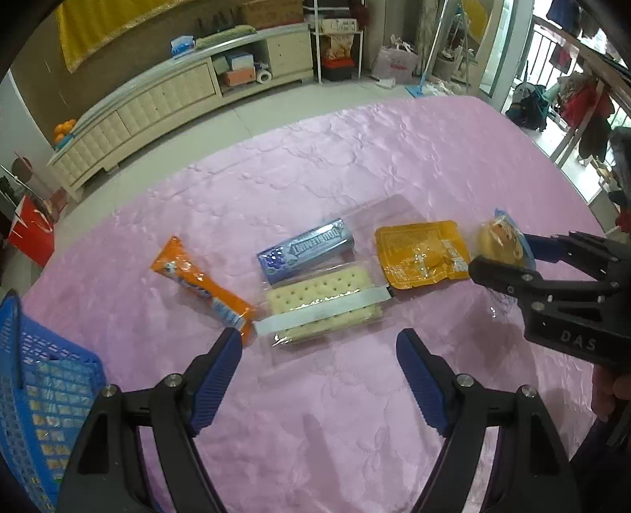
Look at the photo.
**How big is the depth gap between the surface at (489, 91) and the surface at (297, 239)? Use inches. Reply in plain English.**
The offset in depth of the surface at (489, 91) relative to the surface at (297, 239) is 34.6 inches.

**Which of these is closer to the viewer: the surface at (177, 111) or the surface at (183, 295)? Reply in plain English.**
Between the surface at (177, 111) and the surface at (183, 295), the lens is nearest to the surface at (183, 295).

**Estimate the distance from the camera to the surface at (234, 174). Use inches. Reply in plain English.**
The surface at (234, 174) has a depth from the camera of 10.6 inches.

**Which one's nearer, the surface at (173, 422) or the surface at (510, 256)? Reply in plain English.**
Of the surface at (510, 256) and the surface at (173, 422), the one nearer the lens is the surface at (173, 422).

